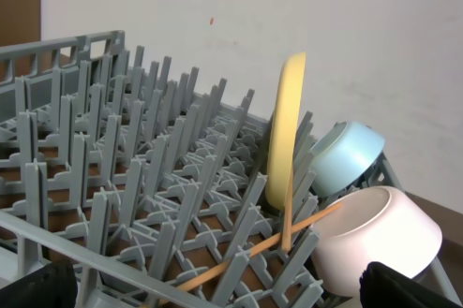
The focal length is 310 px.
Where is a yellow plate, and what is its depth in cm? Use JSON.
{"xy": [285, 120], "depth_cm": 27.4}
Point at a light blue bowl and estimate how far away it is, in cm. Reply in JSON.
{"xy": [347, 150], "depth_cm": 37.8}
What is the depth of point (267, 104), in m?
0.60
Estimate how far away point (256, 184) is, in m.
0.31
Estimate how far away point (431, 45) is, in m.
0.49
